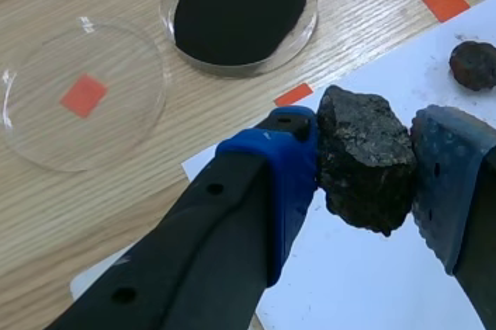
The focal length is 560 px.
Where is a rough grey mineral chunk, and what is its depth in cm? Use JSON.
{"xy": [366, 156], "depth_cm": 13.6}
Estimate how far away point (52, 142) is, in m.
0.289
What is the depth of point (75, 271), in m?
0.259
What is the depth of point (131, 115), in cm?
29.3
